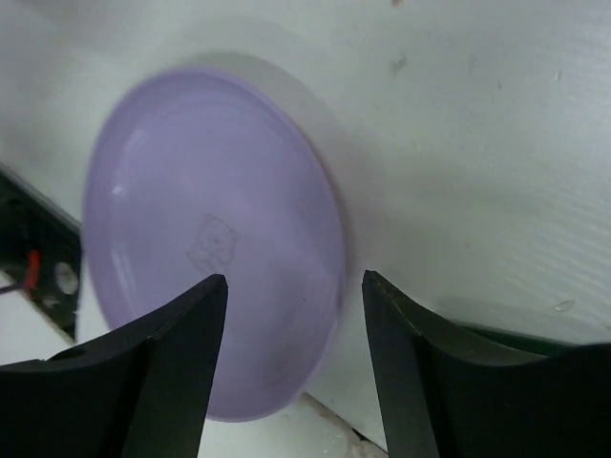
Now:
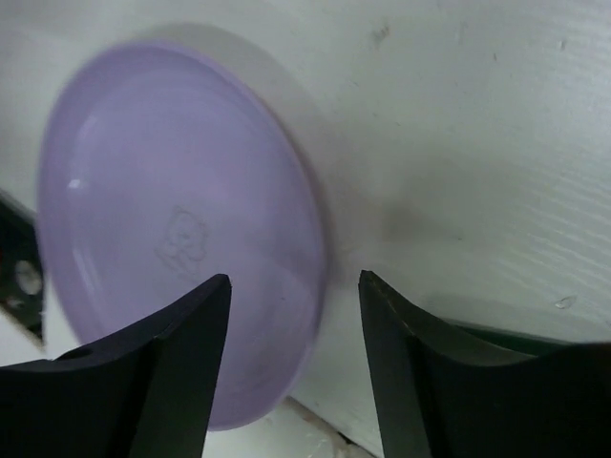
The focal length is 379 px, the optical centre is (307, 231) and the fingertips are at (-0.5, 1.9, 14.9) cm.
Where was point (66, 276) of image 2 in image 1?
[104, 275]
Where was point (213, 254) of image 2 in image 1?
[240, 258]
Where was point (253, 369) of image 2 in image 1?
[272, 365]
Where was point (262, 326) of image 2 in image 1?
[283, 326]
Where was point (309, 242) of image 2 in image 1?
[331, 250]
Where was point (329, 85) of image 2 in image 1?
[353, 108]
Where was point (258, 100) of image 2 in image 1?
[290, 121]
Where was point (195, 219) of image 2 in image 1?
[226, 226]
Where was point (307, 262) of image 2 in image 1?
[328, 268]
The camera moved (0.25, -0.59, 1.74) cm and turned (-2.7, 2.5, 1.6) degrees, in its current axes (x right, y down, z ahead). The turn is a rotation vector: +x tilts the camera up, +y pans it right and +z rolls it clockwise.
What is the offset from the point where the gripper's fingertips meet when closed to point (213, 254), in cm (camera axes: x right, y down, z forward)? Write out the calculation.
Match in image 1: (240, 258)
Lens distortion: small
Corrected for the turn = (240, 258) rotated by (2.7, -2.5, -1.6) degrees = (224, 242)
Parallax in y = 242 - 254 = -12 px
Pixels from centre = 242 - 231 = 11 px
Depth = (focal length * move down - pixels from centre * move ahead) / parallax = (379 * (-0.59) - 11 * 1.74) / (-12) = (-223.61 - 19.14) / (-12) = -242.75 / (-12) = 20.2 cm
Right of the camera = (x - centre x) * depth / focal length = (213 - 307) * 20.2 / 379 = -5.0 cm
Down from the camera = (y - centre y) * depth / focal length = (254 - 231) * 20.2 / 379 = 1.2 cm
From the fingertips = (right, down, depth) - fingertips = (-5.0, 1.2, 20.2) - (-0.5, 1.9, 14.9) = (-4.5, -0.7, 5.3) cm
Is that point where the fingertips would close? no
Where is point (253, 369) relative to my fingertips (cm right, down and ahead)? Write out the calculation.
Match in image 1: (272, 365)
Lens distortion: small
Corrected for the turn = (272, 365) rotated by (2.7, -2.5, -1.6) degrees = (259, 347)
Parallax in y = 347 - 369 = -22 px
Pixels from centre = 347 - 231 = 116 px
Depth = (focal length * move down - pixels from centre * move ahead) / parallax = (379 * (-0.59) - 116 * 1.74) / (-22) = (-223.61 - 201.84) / (-22) = -425.45 / (-22) = 19.3 cm
Right of the camera = (x - centre x) * depth / focal length = (253 - 307) * 19.3 / 379 = -2.7 cm
Down from the camera = (y - centre y) * depth / focal length = (369 - 231) * 19.3 / 379 = 7.0 cm
From the fingertips = (right, down, depth) - fingertips = (-2.7, 7.0, 19.3) - (-0.5, 1.9, 14.9) = (-2.2, 5.1, 4.4) cm
Is that point where the fingertips would close? no
